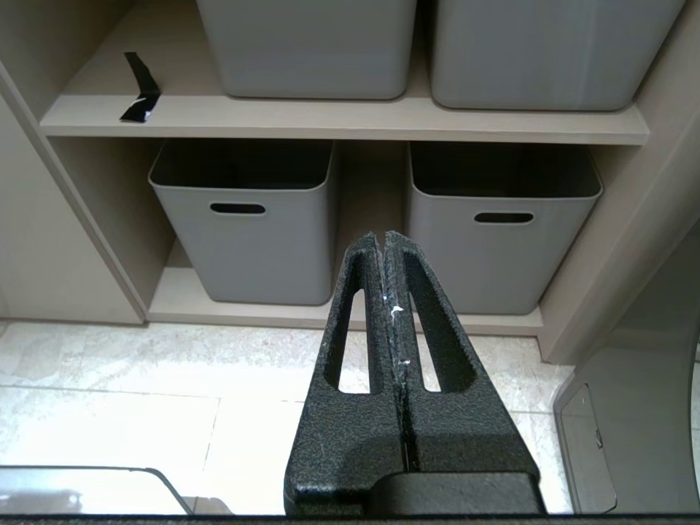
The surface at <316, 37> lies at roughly 21in from the camera.
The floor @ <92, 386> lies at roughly 33in from the camera.
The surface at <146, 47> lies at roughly 28in from the camera.
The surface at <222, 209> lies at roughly 28in from the camera.
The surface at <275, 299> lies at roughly 36in from the camera.
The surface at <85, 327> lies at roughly 36in from the camera.
